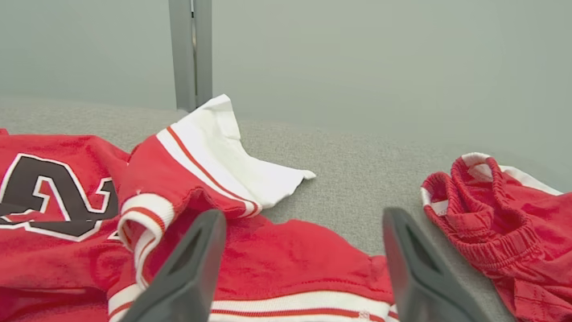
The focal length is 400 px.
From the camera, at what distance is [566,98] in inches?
29.87

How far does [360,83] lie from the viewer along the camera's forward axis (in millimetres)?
776

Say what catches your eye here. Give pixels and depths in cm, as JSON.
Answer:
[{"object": "garment", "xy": [39, 248], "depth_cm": 21.5}]

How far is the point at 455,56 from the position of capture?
74.0 centimetres

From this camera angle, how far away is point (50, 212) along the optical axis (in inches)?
10.30

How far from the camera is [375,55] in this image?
0.750m

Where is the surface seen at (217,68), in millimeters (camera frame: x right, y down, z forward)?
(-134, -178, 783)

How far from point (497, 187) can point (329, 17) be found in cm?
52.0

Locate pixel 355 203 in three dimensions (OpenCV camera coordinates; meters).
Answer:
(0.058, 0.036, 0.329)

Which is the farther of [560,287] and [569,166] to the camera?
[569,166]

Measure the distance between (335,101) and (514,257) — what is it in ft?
1.916

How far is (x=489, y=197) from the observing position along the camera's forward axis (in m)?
0.301

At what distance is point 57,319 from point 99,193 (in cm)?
10.0

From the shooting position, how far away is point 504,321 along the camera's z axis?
0.776 feet

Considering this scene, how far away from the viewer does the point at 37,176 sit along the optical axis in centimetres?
26.7

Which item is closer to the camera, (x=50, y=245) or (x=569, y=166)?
(x=50, y=245)

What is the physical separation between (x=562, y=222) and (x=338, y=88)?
20.97 inches

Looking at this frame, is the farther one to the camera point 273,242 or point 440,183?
point 440,183
